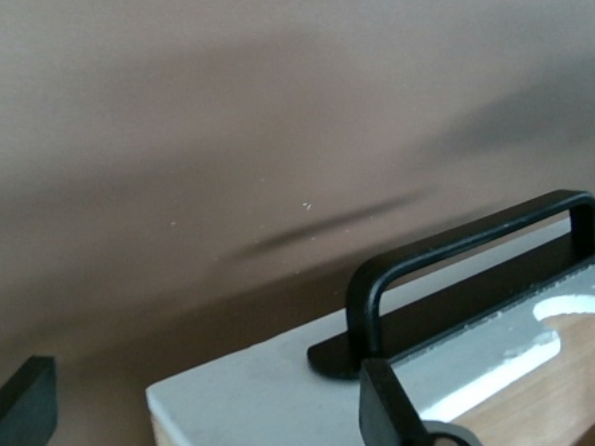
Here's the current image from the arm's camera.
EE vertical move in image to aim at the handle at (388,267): Up.
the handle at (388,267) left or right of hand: Right.
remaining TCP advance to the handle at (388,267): 5.2 cm.
